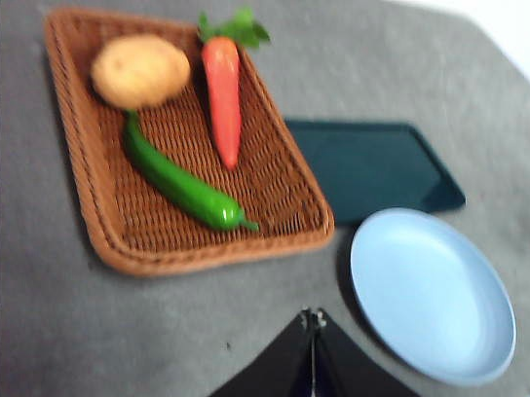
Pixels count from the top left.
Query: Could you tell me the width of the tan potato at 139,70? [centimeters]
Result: 9.0 cm
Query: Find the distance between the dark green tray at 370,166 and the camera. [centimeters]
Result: 55.3 cm
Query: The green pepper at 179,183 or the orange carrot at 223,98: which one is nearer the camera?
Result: the green pepper
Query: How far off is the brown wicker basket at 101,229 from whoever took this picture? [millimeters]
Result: 286 mm
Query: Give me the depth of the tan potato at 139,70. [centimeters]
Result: 40.0 cm
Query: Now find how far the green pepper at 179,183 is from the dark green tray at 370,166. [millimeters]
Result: 262 mm
